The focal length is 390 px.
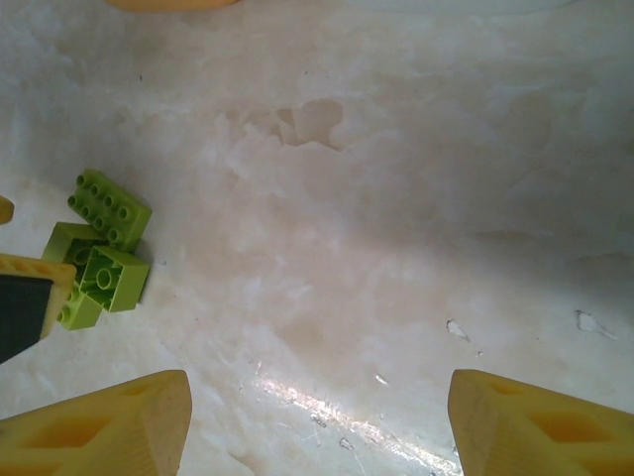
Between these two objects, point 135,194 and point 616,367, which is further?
point 135,194

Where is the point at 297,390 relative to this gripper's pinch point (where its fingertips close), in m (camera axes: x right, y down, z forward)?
(-0.011, 0.043, 0.114)

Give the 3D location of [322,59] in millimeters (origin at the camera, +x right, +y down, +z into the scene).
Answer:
(3, -100, 211)

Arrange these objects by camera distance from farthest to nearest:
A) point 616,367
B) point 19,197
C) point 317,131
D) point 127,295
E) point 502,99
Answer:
point 19,197, point 127,295, point 317,131, point 502,99, point 616,367

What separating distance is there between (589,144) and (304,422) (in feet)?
0.61

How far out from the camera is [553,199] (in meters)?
0.16

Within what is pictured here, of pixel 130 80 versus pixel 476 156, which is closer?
pixel 476 156

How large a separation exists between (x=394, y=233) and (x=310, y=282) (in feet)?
0.17

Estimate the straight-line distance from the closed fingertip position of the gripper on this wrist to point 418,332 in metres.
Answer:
0.10

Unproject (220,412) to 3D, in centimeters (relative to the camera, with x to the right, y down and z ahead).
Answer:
(-5.6, 9.9, 22.6)

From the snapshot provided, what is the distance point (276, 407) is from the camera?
212mm

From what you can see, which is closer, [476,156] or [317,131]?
[476,156]

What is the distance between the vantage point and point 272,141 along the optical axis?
0.725ft

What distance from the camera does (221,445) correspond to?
0.23 metres

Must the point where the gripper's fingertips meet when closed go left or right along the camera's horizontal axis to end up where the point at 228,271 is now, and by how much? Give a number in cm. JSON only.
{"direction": "left", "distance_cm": 5.3}

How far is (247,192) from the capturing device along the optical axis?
0.23m

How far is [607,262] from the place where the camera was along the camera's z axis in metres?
0.15

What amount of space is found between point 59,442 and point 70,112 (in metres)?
0.30

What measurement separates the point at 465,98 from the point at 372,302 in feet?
0.35

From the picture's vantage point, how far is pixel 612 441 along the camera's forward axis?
62mm

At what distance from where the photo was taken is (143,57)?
266mm

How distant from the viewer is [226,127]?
235 mm

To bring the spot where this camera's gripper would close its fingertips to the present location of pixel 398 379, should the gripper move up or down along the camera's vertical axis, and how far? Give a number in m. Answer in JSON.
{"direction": "down", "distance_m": 0.030}

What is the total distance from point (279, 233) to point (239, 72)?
0.10m

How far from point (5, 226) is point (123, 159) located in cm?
14.2

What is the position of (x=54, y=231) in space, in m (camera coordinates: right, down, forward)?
(-0.167, -0.007, 0.246)

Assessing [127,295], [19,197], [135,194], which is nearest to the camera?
[127,295]
